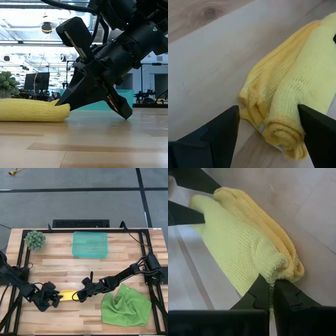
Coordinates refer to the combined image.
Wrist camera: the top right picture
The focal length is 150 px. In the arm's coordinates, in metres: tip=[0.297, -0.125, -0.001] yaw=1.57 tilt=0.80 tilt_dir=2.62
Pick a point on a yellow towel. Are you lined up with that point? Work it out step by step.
Yellow towel: at (303, 88)
Where the gripper would land if lowered straight down: (266, 112)
Offset right in the image: about 0.026 m
Offset up in the image: about 0.018 m
Image right, in the arm's axes = (cos(yaw), sin(yaw)) = (cos(1.57), sin(1.57)) = (0.001, 1.000)
Image up, in the arm's axes = (-sin(yaw), cos(yaw)) = (-1.000, 0.001)
Move = offset right * image right + offset up * image up = 0.026 * (0.001, 1.000) + 0.018 * (-1.000, 0.001) = (-0.018, 0.026) m
Goal = tip + move = (0.297, -0.125) + (-0.018, 0.026) = (0.279, -0.099) m
Distance to move = sqrt((-0.018)^2 + 0.026^2) = 0.032 m
Lined up (within 0.02 m)? 0.032 >= 0.02, so no
